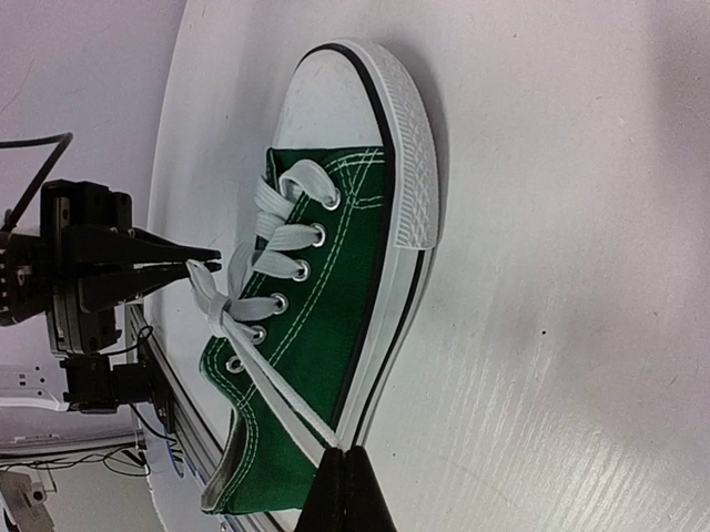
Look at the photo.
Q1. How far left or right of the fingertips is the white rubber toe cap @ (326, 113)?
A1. 1.0 centimetres left

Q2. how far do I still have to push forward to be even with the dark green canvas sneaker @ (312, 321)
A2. about 7.4 centimetres

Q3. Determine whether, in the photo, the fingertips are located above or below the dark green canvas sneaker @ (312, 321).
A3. below

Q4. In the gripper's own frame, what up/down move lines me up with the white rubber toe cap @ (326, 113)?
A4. 7.8 centimetres up

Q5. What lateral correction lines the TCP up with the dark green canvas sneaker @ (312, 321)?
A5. 1.7 centimetres left

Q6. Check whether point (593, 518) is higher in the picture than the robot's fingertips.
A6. no

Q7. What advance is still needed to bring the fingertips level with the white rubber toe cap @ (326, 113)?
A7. about 9.7 centimetres

